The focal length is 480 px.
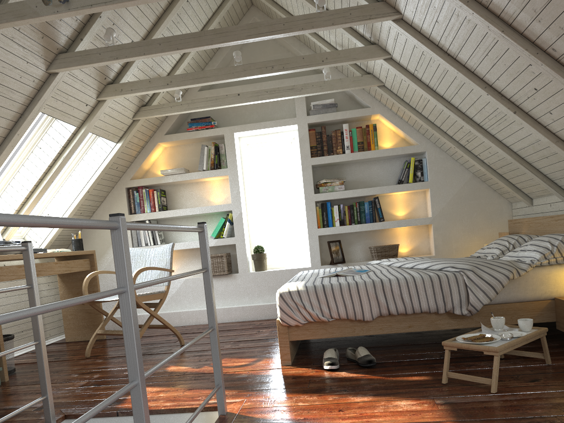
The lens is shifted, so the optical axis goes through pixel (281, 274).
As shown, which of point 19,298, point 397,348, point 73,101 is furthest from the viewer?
point 19,298

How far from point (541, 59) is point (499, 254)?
1.49 m

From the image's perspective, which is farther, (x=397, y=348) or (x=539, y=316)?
(x=397, y=348)

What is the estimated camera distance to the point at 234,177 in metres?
4.58

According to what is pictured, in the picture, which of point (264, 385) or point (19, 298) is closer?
point (264, 385)

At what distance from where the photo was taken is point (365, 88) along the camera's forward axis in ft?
14.1

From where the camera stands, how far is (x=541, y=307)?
2605 mm

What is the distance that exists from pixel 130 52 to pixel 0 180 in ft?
5.11

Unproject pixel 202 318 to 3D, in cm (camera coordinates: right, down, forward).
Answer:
(-76, 42, 465)

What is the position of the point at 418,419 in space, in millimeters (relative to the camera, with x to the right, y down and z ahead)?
(511, 541, 1809)

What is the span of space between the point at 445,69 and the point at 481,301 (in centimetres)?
141

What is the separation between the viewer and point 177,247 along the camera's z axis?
4.70m

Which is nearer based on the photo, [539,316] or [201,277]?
[539,316]

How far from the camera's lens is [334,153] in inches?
177

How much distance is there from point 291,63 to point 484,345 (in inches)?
90.6

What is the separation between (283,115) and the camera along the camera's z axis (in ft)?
15.3

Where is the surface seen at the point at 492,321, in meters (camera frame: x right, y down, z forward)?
(1.01, 0.23, 2.33)

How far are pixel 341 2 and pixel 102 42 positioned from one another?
1561 millimetres

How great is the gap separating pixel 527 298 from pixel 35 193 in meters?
3.46

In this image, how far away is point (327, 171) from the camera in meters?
4.66

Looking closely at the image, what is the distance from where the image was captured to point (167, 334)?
169 inches

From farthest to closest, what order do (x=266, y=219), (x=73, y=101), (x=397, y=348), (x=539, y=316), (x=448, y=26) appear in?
(x=266, y=219) → (x=73, y=101) → (x=397, y=348) → (x=539, y=316) → (x=448, y=26)

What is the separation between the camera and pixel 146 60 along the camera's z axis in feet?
12.1
